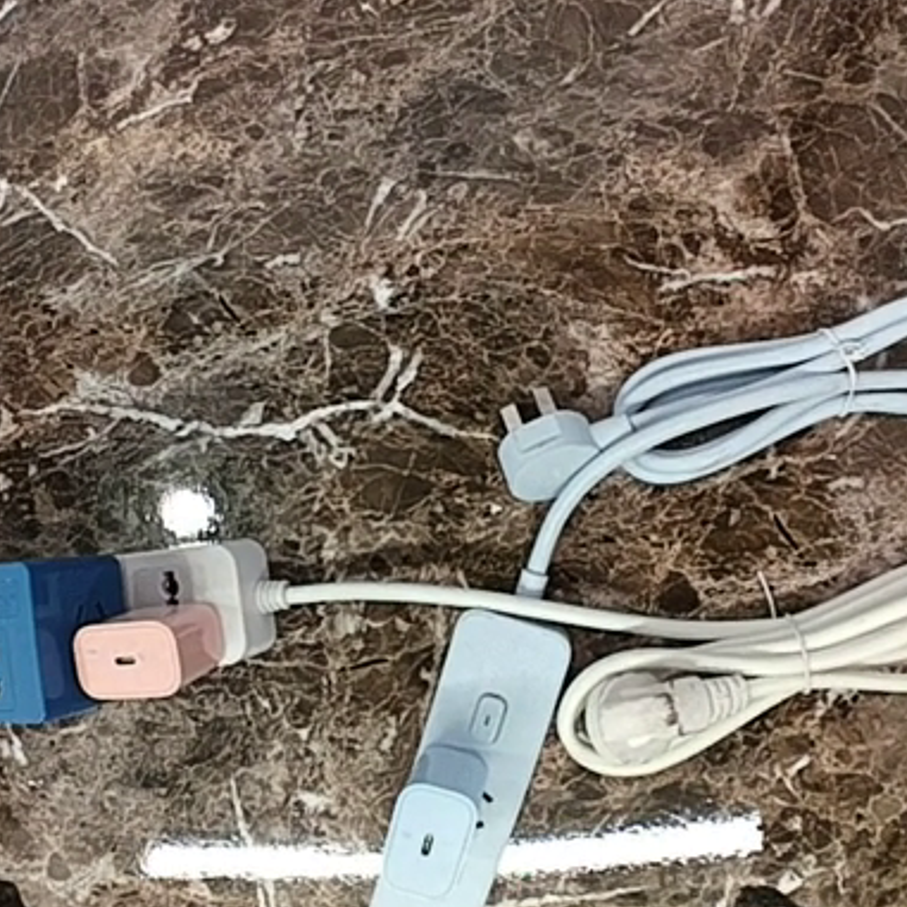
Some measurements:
Question: If the wrist turned the camera away from the small pink plug near (146, 653), would it be turning left or right?
Answer: right

Question: In a mirror-image copy of this picture, where would the small pink plug near (146, 653) be relative to the blue cube plug near (3, 622): left or right?
Answer: left

